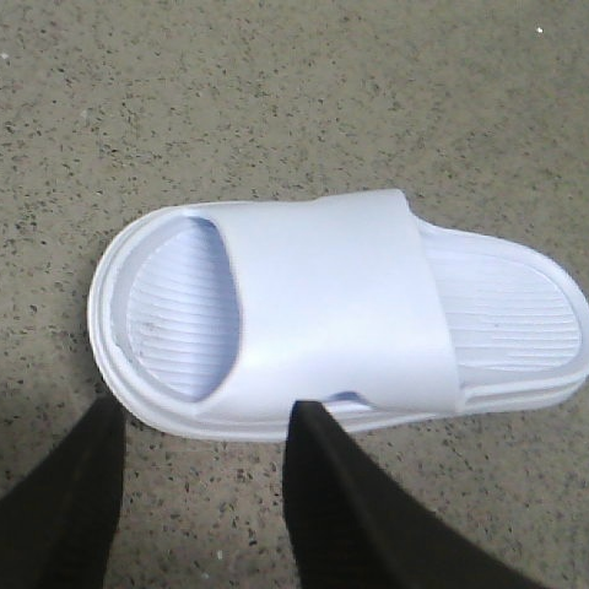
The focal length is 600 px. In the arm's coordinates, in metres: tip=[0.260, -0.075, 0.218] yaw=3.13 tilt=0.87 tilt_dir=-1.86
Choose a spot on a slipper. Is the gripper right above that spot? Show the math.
Slipper: pixel (232, 312)
Going straight down, the gripper lands at: (102, 499)
Error right in the picture ≈ 0.035 m
Error up in the picture ≈ 0.061 m
Picture right, in the arm's axes = (cos(yaw), sin(yaw)) = (cos(3.13), sin(3.13)) = (-1.000, 0.012)
Picture up, in the arm's axes = (-sin(yaw), cos(yaw)) = (-0.012, -1.000)
Move = error right × picture right + error up × picture up = 0.035 × (-1.000, 0.012) + 0.061 × (-0.012, -1.000) = (-0.036, -0.061) m
Goal = tip + move = (0.260, -0.075) + (-0.036, -0.061) = (0.224, -0.136) m
Distance to move = √((-0.036)² + (-0.061)²) = 0.071 m
Lined up (within 0.02 m)? 0.071 ≥ 0.02, so no
